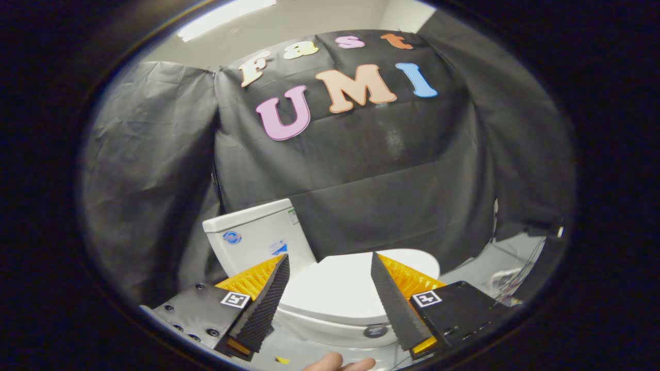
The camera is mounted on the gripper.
the spot at (x=336, y=82) z distance from camera - 662 mm
camera-to-spot at (x=262, y=103) distance - 754 mm
the spot at (x=244, y=152) range from camera - 809 mm
camera depth of the spot at (x=268, y=78) - 709 mm
the spot at (x=318, y=184) distance to camera - 781 mm
depth at the spot at (x=454, y=127) - 667 mm
the spot at (x=268, y=78)–the spot at (x=318, y=184) distance - 791 mm
lens-to-spot at (x=409, y=87) distance - 647 mm
